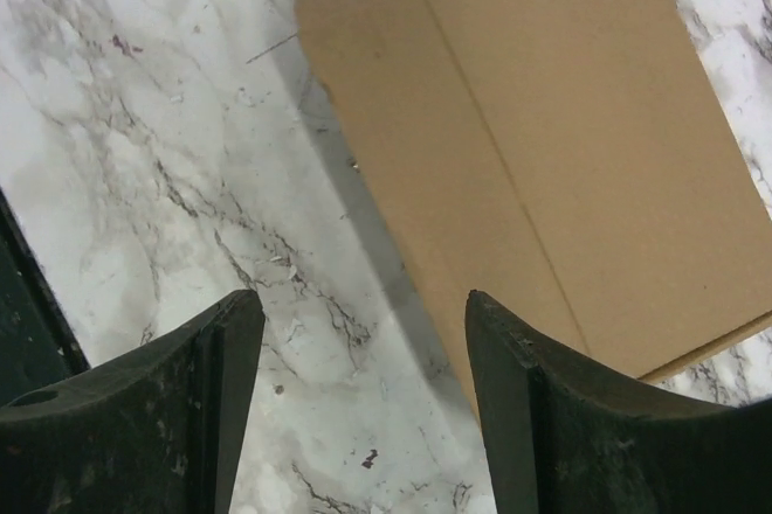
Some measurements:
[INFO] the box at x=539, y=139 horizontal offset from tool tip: right: 0.066 meters
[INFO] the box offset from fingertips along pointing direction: 0.069 meters
